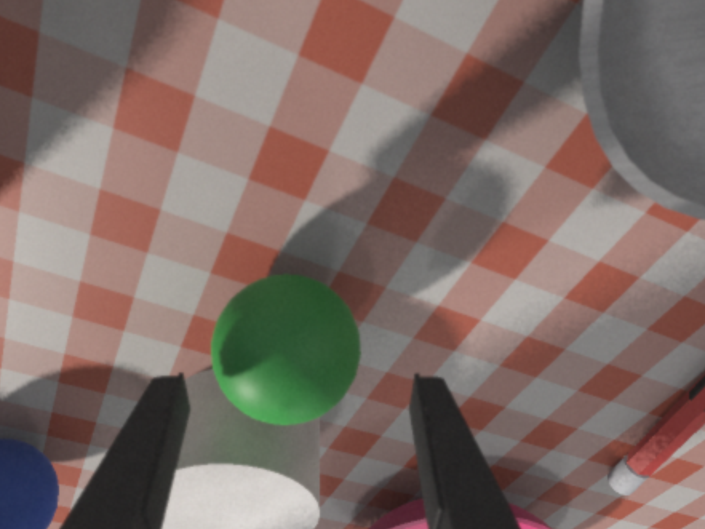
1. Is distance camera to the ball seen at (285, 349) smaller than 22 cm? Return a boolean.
true
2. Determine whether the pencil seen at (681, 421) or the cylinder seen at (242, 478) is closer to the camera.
the cylinder
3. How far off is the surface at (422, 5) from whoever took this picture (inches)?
4.5 in
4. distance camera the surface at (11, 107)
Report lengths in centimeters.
12.3 cm
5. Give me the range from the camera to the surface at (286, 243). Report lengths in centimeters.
14.9 cm
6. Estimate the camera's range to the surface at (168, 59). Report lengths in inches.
4.6 in
